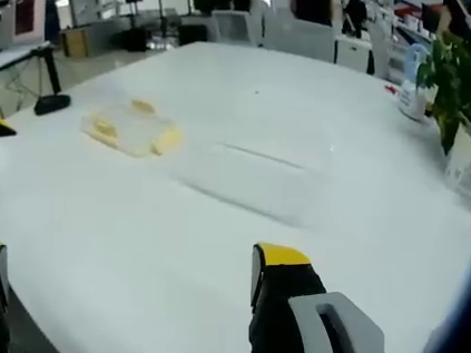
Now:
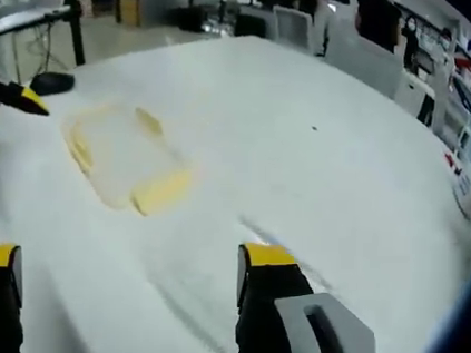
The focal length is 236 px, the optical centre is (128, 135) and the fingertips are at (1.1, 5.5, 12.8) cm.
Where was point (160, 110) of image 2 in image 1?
[146, 103]
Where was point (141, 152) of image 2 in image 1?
[144, 125]
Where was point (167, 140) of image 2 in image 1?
[160, 115]
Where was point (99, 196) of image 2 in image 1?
[125, 153]
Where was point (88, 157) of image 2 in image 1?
[112, 132]
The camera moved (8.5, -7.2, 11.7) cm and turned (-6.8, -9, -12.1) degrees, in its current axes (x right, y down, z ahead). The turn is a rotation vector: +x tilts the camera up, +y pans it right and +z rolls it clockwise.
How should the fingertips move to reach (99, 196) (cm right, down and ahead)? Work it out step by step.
In image 1: (125, 153)
Lens distortion: small
Without the rotation = (125, 153) rotated by (6.8, 9, 12.1) degrees = (161, 128)
Disparity in y = 128 - 196 = -68 px
Pixels from centre = 128 - 135 = -7 px
Depth = (focal length × move down - pixels from centre × move ahead) / disparity = (236 × (-7.2) - (-7) × 11.7) / (-68) = (-1699.2 - (-81.9)) / (-68) = -1617.3 / (-68) = 23.8 cm
Right of the camera ≈ -3.0 cm
Down from the camera ≈ 6.3 cm
Offset = (right, down, depth) - fingertips = (-3.0, 6.3, 23.8) - (1.1, 5.5, 12.8) = (-4.1, 0.8, 11.0) cm
Between the fingers? no
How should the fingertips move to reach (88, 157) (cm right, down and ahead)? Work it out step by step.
In image 1: (112, 132)
Lens distortion: small
Without the rotation = (112, 132) rotated by (6.8, 9, 12.1) degrees = (153, 105)
Disparity in x = 153 - 88 = 65 px
Pixels from centre = 153 - 128 = 25 px
Depth = (focal length × move right - pixels from centre × move ahead) / disparity = (236 × 8.5 - 25 × 11.7) / 65 = (2006 - 292.5) / 65 = 1713.5 / 65 = 26.4 cm
Right of the camera = (x - centre x) × depth / focal length = (88 - 128) × 26.4 / 236 = -4.5 cm
Down from the camera = (y - centre y) × depth / focal length = (157 - 135) × 26.4 / 236 = 2.5 cm
Offset = (right, down, depth) - fingertips = (-4.5, 2.5, 26.4) - (1.1, 5.5, 12.8) = (-5.6, -3.0, 13.6) cm
Between the fingers? no
